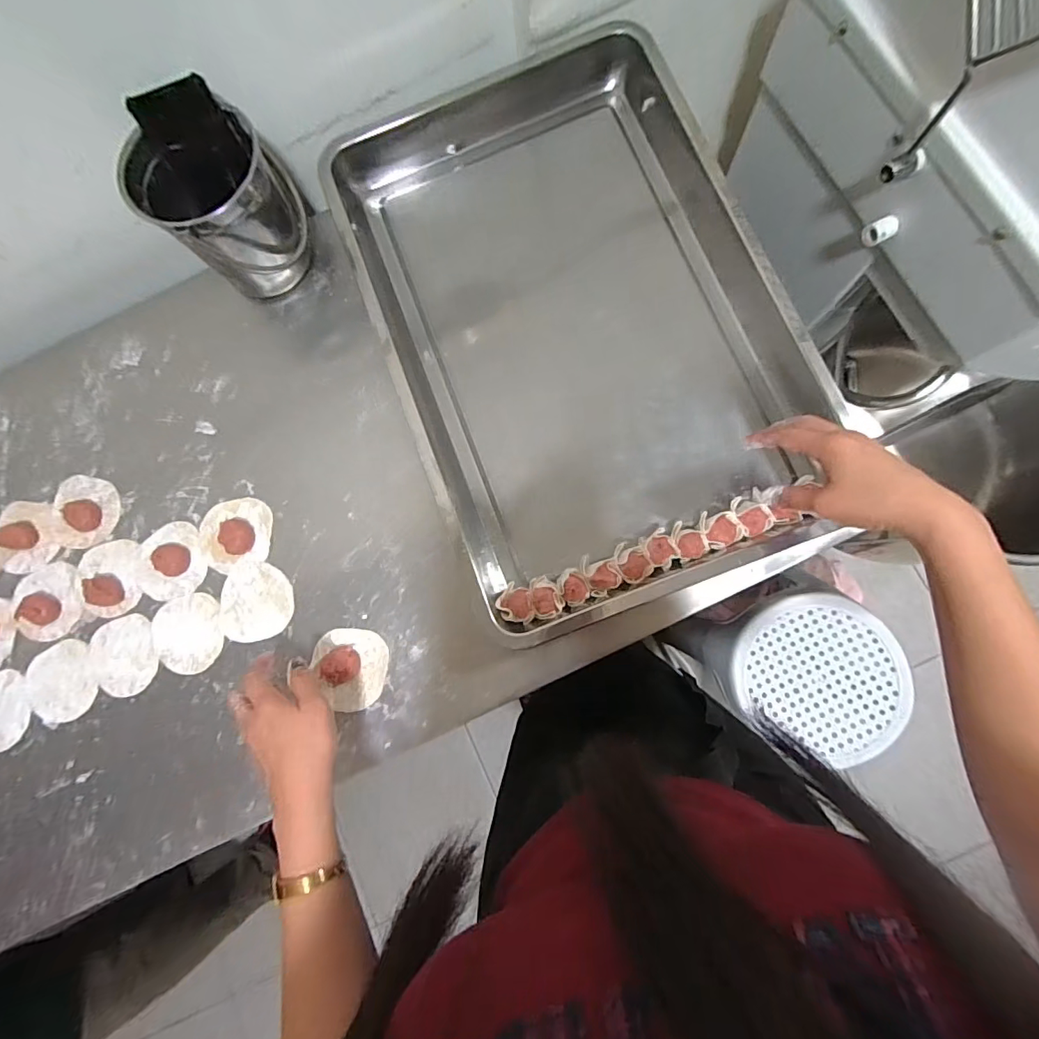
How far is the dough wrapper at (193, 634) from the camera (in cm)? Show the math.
Edges: (191, 593), (191, 676)
Actual span ≈ 8.7 cm
Span in the image = 676 - 593 = 83 px
Focal length ≈ 490 px
Distance from the camera = focal length · actual span / span in the image = 490 · 8.7 / 83 = 51.4 cm
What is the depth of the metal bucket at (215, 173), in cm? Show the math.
Edges: (125, 101), (310, 266)
Actual span ≈ 26.6 cm
Span in the image = √((310 - 125)² + (266 - 101)²) = 248 px
Distance from the camera = focal length · actual span / span in the image = 490 · 26.6 / 248 = 52.6 cm
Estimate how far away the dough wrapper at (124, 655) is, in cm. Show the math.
Edges: (115, 619), (134, 696)
Actual span ≈ 8.5 cm
Span in the image = √((134 - 115)² + (696 - 619)²) = 79 px
Distance from the camera = focal length · actual span / span in the image = 490 · 8.5 / 79 = 52.7 cm
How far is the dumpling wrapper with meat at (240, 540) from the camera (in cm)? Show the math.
Edges: (229, 500), (229, 573)
Actual span ≈ 8.0 cm
Span in the image = 573 - 500 = 73 px
Distance from the camera = focal length · actual span / span in the image = 490 · 8.0 / 73 = 53.7 cm
